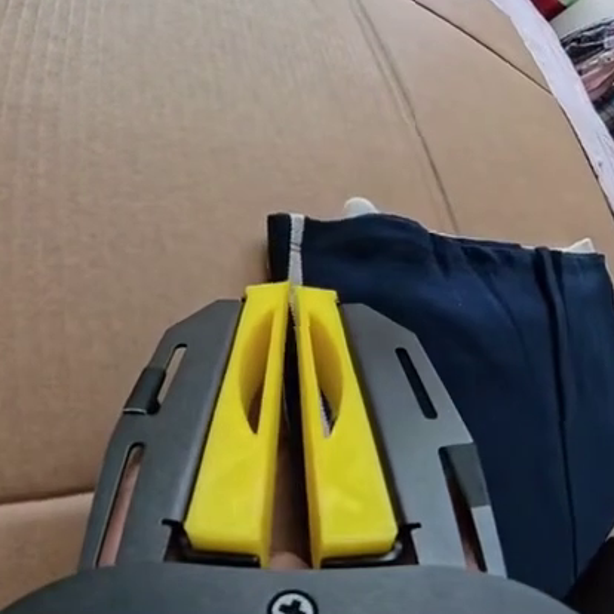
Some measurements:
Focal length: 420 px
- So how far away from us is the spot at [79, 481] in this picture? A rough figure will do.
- It's roughly 20cm from the lens.
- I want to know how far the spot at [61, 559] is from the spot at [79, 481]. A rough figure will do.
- The distance is about 5cm.
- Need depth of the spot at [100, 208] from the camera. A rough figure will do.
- I'd say 25cm.
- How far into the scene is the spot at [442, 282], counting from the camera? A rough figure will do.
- 39cm, roughly.
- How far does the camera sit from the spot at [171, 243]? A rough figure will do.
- Around 28cm.
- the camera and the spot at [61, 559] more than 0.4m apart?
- No
